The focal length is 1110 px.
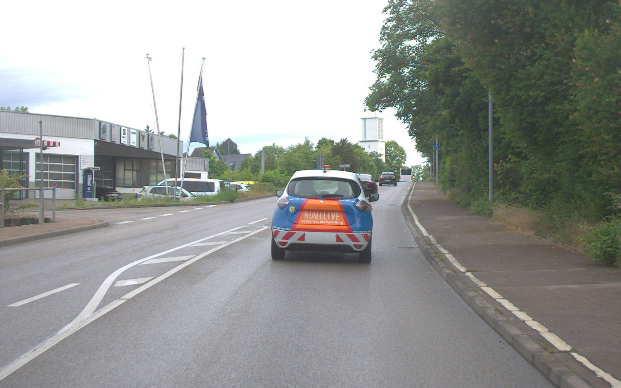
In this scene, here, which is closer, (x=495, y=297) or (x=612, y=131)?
(x=495, y=297)

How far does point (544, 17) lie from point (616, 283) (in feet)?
28.5

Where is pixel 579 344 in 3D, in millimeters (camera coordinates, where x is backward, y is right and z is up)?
(-9529, 2328, -1320)

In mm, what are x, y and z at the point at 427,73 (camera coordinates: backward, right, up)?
(-48279, 5201, 5054)

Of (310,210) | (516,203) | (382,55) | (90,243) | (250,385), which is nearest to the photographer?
(250,385)

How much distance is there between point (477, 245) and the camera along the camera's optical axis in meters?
21.4

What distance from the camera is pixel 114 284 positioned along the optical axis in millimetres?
14275

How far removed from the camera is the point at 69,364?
875cm

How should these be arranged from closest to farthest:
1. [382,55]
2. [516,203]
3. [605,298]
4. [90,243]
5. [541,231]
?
[605,298]
[90,243]
[541,231]
[516,203]
[382,55]

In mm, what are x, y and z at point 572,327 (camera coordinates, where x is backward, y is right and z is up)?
(-10401, 2478, -1282)

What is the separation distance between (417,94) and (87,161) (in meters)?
32.7

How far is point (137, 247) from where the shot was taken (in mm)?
20834

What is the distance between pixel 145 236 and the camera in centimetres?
2407

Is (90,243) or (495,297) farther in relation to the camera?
(90,243)

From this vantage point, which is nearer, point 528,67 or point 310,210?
point 310,210

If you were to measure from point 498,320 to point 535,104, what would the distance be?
497 inches

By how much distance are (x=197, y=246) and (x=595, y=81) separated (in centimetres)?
806

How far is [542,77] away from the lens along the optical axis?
21.4 metres

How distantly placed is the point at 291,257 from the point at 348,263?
3.32 feet

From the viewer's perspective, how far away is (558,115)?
2290cm

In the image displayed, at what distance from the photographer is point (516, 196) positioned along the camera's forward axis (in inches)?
1297

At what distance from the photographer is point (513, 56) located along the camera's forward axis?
72.6 feet

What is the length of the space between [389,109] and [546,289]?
3759 centimetres
